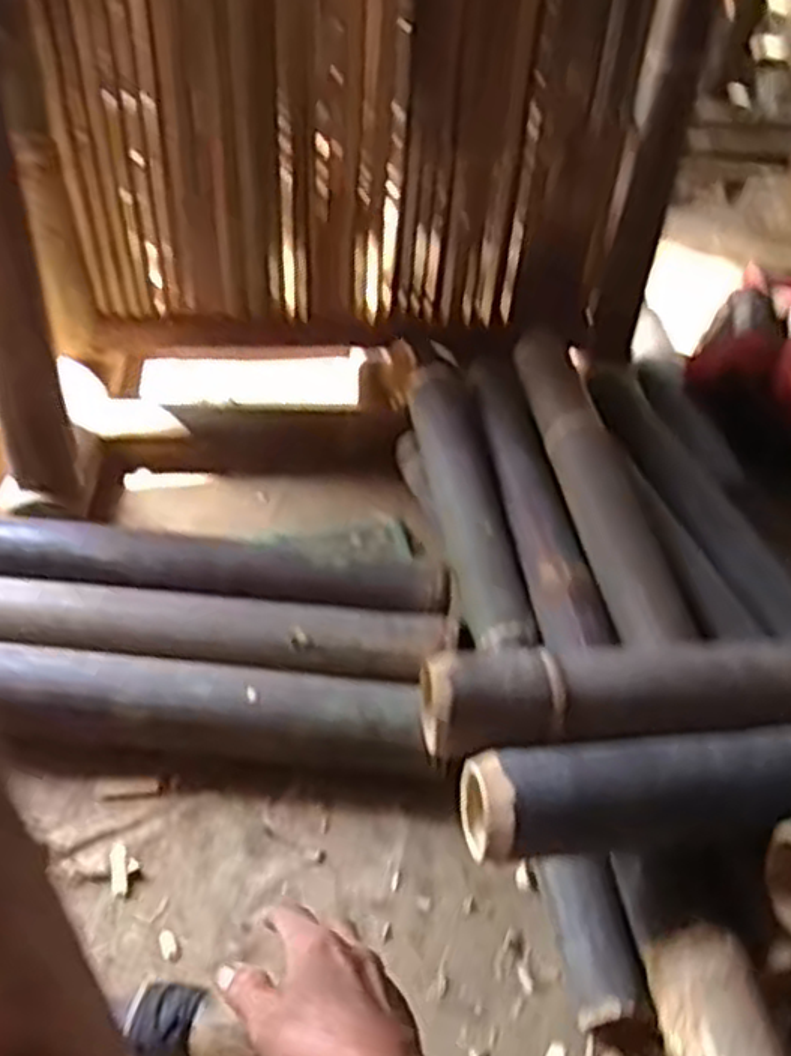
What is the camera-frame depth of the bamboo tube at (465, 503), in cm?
99.1
